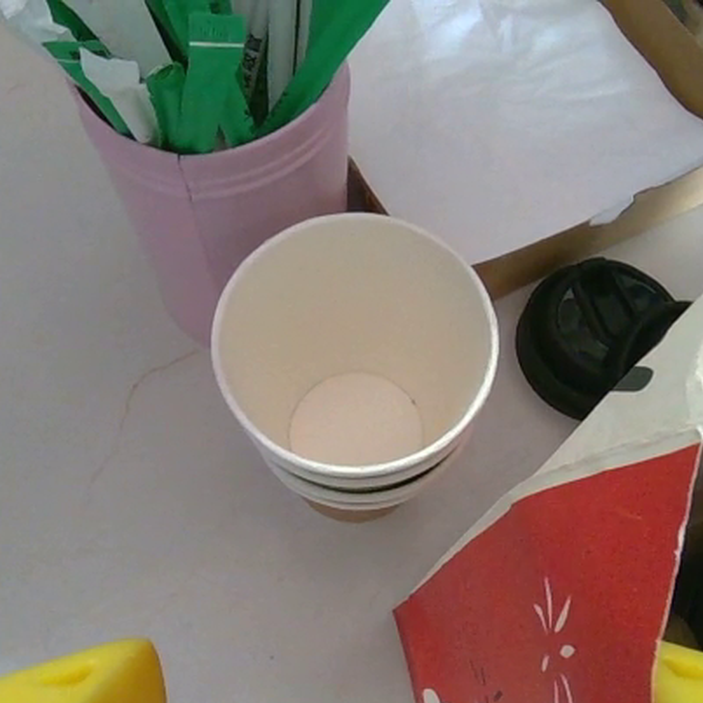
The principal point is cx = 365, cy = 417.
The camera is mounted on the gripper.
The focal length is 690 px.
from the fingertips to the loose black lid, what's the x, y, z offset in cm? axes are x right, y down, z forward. (11.8, -7.8, 25.4)
